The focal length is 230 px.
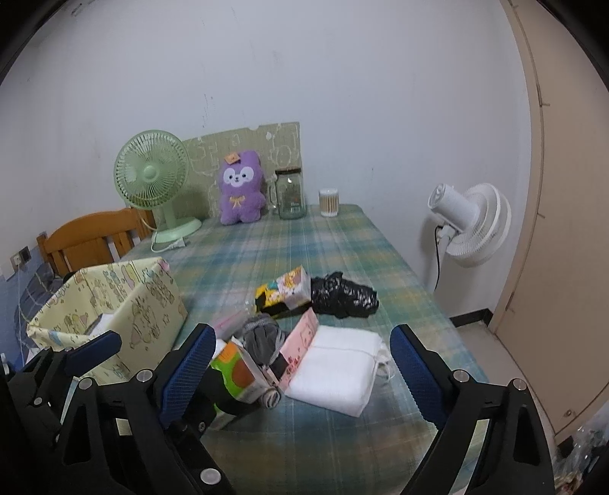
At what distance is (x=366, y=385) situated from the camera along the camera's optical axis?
18.0 cm

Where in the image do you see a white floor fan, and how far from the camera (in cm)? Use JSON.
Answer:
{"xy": [470, 224], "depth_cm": 57.2}

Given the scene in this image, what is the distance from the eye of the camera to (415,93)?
0.561 meters

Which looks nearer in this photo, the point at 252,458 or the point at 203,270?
the point at 252,458

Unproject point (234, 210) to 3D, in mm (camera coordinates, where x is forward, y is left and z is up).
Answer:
(634, 191, 146)

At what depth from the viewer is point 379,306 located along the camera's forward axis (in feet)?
0.983

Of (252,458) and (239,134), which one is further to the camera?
(239,134)

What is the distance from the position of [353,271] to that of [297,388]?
0.239m

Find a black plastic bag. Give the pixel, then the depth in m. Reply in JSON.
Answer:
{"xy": [343, 299], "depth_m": 0.282}

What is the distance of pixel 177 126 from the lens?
0.595 m

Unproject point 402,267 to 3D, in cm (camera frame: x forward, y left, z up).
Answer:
(37.9, -17.2, -0.8)

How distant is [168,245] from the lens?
56.5cm

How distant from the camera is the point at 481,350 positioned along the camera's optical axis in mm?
920

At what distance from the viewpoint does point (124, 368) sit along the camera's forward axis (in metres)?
0.154

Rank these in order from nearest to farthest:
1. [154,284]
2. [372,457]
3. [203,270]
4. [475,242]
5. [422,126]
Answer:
[372,457], [154,284], [203,270], [475,242], [422,126]

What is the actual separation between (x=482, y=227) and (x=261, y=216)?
2.170 feet

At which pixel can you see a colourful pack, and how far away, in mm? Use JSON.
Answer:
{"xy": [286, 291], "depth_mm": 283}

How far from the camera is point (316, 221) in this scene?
61.7 cm

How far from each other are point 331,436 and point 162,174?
62.9 cm

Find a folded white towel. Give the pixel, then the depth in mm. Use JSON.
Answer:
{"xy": [335, 375], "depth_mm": 189}

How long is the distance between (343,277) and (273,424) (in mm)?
253

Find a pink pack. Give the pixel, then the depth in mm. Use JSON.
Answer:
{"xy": [299, 348], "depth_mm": 218}
